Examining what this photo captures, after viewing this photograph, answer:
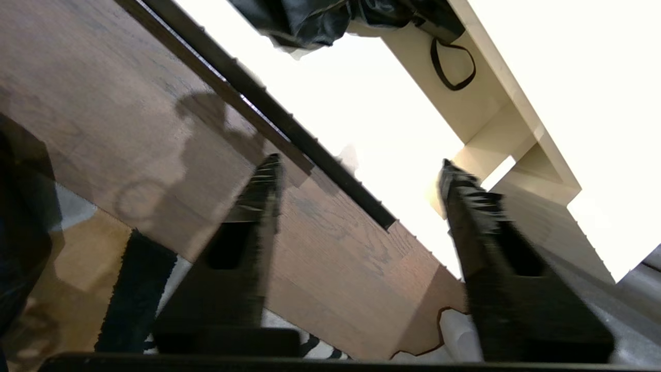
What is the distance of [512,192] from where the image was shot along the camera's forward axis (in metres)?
0.354

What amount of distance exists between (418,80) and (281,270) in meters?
0.505

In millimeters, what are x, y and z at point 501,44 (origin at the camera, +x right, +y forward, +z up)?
(110, 213, 93)

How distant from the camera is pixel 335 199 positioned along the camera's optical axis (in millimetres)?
689

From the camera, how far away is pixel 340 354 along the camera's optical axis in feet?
2.637

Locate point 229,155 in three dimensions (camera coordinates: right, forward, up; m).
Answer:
(-0.186, 0.607, 0.059)

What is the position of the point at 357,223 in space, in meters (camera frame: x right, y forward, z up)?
(0.058, 0.721, -0.076)

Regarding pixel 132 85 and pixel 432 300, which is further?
pixel 432 300

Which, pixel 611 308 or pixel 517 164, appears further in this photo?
pixel 611 308

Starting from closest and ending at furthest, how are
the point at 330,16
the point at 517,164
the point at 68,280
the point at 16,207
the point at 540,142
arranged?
the point at 330,16 < the point at 540,142 < the point at 517,164 < the point at 16,207 < the point at 68,280

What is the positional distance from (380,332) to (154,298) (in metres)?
0.523

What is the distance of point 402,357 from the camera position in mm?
858

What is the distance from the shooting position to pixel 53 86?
19.95 inches

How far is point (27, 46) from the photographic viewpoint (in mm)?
484

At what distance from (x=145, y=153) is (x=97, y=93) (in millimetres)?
114

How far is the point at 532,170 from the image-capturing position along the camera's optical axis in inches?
12.69

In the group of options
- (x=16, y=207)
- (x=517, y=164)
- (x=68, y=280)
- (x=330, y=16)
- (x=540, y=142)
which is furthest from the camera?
(x=68, y=280)

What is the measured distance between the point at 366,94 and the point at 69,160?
51.5 cm

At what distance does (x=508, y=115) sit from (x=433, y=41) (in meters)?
0.116

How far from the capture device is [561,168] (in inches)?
10.88

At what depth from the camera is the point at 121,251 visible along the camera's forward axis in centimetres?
60.3

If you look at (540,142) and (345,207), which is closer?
(540,142)

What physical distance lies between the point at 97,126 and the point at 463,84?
0.554 m
